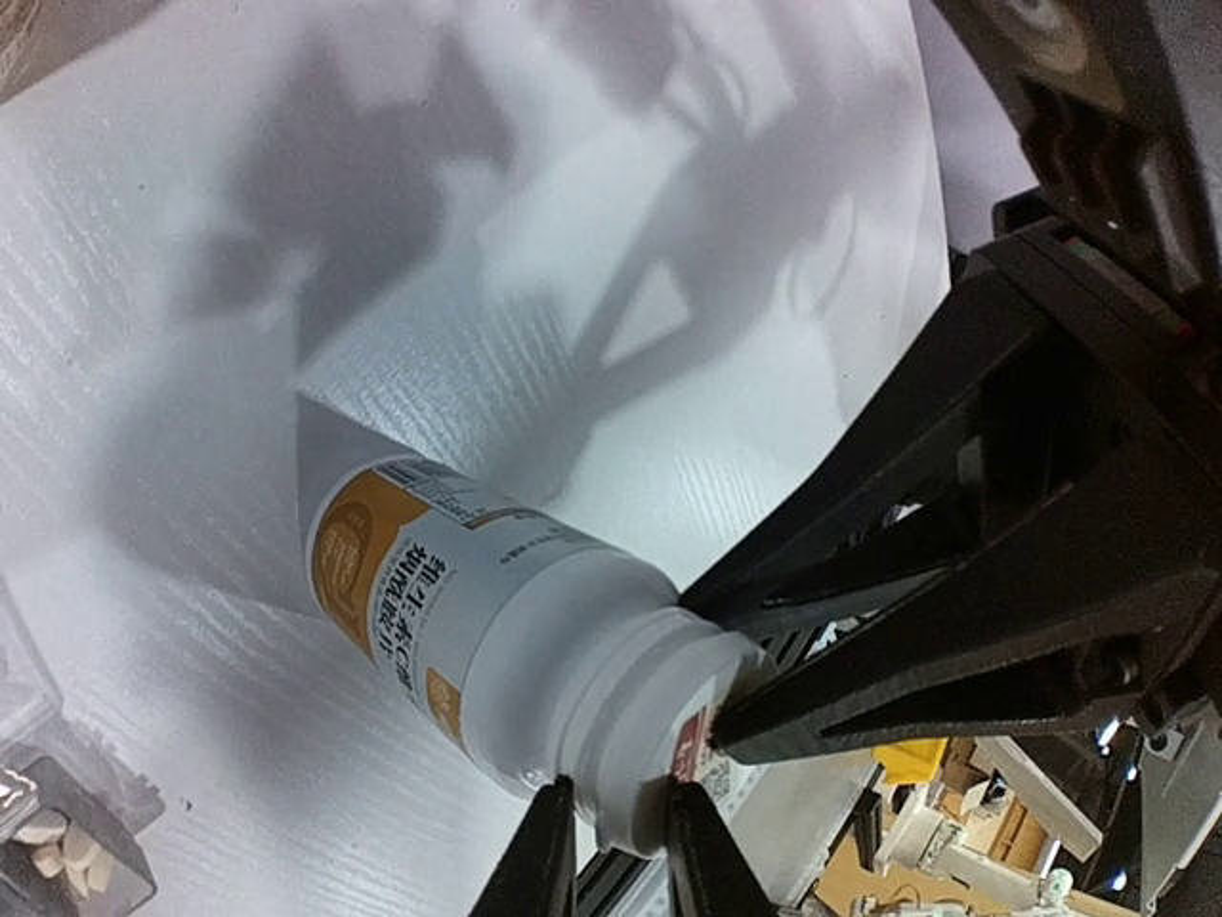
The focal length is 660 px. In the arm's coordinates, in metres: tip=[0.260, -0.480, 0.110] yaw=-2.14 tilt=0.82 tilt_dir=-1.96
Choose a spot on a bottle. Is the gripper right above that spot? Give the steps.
Bottle: pixel (548, 650)
Going straight down, the gripper lands at: (611, 808)
Error right in the picture ≈ 0.001 m
Error up in the picture ≈ 0.024 m
Picture right, in the arm's axes = (cos(yaw), sin(yaw)) = (cos(-2.14), sin(-2.14)) = (-0.539, -0.842)
Picture up, in the arm's axes = (-sin(yaw), cos(yaw)) = (0.842, -0.539)
Move = error right × picture right + error up × picture up = 0.001 × (-0.539, -0.842) + 0.024 × (0.842, -0.539) = (0.020, -0.014) m
Goal = tip + move = (0.260, -0.480) + (0.020, -0.014) = (0.280, -0.494) m
Distance to move = √(0.020² + (-0.014)²) = 0.024 m
Lined up (within 0.02 m)? 0.024 ≥ 0.02, so no
